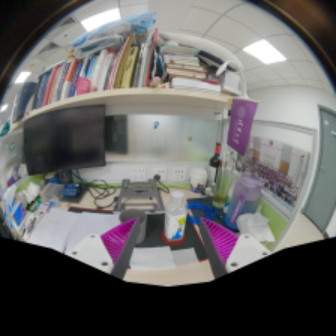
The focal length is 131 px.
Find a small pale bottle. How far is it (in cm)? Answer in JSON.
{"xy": [176, 219], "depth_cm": 35.8}
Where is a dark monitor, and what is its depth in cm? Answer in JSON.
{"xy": [63, 143], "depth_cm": 49.0}
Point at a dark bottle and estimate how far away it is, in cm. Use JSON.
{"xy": [216, 162], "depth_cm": 68.9}
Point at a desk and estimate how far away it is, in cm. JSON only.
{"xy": [162, 275], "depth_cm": 26.6}
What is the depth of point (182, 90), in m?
0.402
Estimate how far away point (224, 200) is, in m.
0.582
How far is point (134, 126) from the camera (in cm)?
66.4
